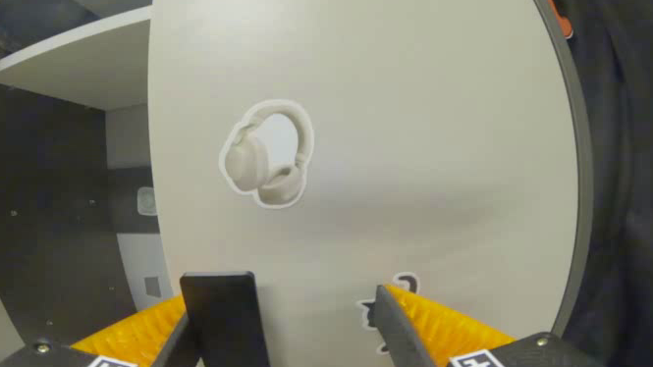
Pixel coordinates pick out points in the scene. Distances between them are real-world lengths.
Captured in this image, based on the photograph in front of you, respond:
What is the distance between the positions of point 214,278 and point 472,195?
13.2 centimetres

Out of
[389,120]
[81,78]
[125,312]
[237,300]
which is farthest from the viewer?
[125,312]

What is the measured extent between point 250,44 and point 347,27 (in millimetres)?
50

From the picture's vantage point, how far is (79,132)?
0.349m

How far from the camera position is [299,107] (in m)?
0.142

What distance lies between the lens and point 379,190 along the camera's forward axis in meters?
0.148

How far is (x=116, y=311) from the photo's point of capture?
0.394 metres

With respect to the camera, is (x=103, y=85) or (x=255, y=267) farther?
(x=103, y=85)

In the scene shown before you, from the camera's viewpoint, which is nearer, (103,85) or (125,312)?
(103,85)

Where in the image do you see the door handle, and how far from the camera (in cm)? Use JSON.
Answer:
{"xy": [234, 350], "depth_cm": 12.0}

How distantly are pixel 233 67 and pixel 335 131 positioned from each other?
0.061 metres

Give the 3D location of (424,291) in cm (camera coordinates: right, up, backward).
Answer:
(5.3, -6.6, -15.5)

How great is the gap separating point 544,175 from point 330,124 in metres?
0.136

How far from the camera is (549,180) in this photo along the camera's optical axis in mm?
161

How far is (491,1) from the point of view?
5.98 inches

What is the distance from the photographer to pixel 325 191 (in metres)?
0.145

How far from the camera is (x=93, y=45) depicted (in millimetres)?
195

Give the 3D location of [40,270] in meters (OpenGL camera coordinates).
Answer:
(-0.345, -0.135, -0.256)
